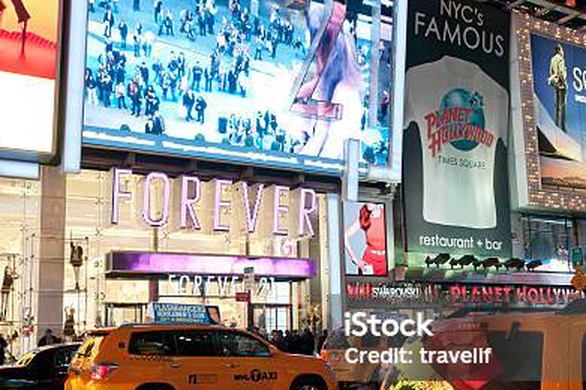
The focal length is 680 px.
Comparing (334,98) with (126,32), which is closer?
(126,32)

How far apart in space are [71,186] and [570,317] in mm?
23603

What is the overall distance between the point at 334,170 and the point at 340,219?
7.46ft

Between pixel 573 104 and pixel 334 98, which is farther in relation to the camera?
pixel 573 104

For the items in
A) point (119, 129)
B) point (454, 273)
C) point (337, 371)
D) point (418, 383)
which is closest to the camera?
point (418, 383)

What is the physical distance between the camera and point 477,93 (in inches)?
1488

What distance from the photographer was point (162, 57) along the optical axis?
25.3 m

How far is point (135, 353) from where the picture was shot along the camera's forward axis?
34.6 ft

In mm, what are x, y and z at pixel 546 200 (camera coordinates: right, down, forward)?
(13915, 333, 38529)

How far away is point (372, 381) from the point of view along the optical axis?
1655cm

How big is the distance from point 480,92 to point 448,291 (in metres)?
11.0

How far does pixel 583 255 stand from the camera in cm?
4114

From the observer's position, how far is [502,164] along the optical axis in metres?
38.7

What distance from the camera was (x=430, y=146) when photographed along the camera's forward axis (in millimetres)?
35498

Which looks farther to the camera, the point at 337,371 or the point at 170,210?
the point at 170,210

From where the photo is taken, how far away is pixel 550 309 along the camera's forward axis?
423 centimetres

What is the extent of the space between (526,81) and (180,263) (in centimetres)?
2392

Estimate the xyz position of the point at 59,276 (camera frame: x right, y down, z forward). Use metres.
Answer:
(-8.31, 2.89, 23.46)

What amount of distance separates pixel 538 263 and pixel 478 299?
4281 mm

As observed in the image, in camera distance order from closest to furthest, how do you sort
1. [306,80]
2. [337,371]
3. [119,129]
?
[337,371], [119,129], [306,80]

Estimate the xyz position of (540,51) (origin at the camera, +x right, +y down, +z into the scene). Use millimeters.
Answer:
(14146, -8173, 40658)

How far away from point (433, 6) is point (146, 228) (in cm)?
2036

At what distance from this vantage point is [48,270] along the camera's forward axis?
919 inches
